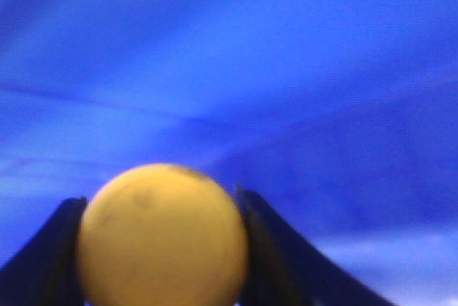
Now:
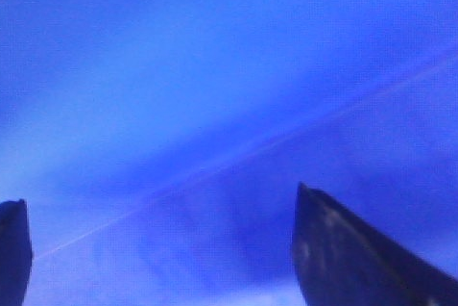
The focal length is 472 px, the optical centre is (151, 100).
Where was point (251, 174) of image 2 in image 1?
[427, 105]
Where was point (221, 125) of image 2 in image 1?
[420, 39]
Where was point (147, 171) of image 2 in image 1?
[309, 91]
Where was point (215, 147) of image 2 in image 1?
[396, 69]
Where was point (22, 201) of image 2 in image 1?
on the gripper
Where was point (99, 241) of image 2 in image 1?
[228, 166]
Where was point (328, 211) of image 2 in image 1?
on the gripper
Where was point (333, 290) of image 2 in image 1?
on the gripper
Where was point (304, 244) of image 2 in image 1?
on the gripper
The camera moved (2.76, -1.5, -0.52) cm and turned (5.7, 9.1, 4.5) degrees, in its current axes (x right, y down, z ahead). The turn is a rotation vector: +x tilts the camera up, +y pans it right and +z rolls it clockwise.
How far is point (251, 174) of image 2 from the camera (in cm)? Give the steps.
Same point in image 1: (427, 105)
Lens distortion: small
Corrected for the turn = (427, 105) rotated by (-5.7, -9.1, -4.5) degrees = (336, 133)
Disparity in x = 336 − 251 = 85 px
Pixels from centre = 336 − 151 = 185 px
Depth = (focal length × move right − pixels from centre × move ahead) / disparity = (472 × 2.76 − 185 × (-0.52)) / 85 = (1302.72 − (-96.2)) / 85 = 1398.92 / 85 = 16.5 cm
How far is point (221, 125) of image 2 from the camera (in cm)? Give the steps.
Same point in image 1: (420, 39)
Lens distortion: small
Corrected for the turn = (420, 39) rotated by (-5.7, -9.1, -4.5) degrees = (323, 73)
Disparity in x = 323 − 221 = 102 px
Pixels from centre = 323 − 151 = 172 px
Depth = (focal length × move right − pixels from centre × move ahead) / disparity = (472 × 2.76 − 172 × (-0.52)) / 102 = (1302.72 − (-89.44)) / 102 = 1392.16 / 102 = 13.6 cm
